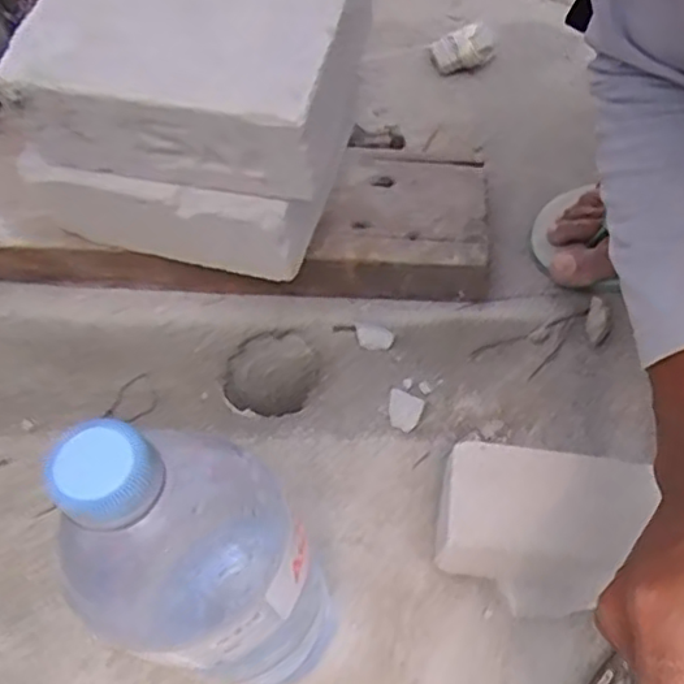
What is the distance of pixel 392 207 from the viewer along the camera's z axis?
24.19 inches

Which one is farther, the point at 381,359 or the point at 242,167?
the point at 381,359

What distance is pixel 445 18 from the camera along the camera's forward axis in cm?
78.7

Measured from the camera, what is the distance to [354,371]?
0.605m

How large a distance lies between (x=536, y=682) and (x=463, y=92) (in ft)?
1.803

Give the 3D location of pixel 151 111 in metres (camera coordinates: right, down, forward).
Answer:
(-0.115, -0.141, 0.478)

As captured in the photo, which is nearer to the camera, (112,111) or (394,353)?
(112,111)

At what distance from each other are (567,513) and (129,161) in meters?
0.373

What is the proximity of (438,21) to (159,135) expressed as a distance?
0.414 meters

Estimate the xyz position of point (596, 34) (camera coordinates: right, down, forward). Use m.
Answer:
(0.132, -0.158, 0.376)

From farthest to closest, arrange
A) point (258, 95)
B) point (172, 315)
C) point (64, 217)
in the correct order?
point (172, 315)
point (64, 217)
point (258, 95)

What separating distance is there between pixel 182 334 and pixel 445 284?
22.5 cm

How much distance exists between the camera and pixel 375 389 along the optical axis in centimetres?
59.8

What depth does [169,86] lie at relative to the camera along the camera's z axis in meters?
0.472

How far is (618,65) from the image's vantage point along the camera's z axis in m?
0.367

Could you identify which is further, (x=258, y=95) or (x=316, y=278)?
(x=316, y=278)

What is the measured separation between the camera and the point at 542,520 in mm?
444

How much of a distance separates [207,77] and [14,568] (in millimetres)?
372

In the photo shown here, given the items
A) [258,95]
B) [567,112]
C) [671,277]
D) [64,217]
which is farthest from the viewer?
[567,112]

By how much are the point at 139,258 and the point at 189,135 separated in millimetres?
149

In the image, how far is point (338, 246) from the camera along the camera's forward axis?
598 millimetres

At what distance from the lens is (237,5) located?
1.697ft

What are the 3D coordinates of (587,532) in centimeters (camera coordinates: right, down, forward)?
(15.5, 12.0, 44.0)
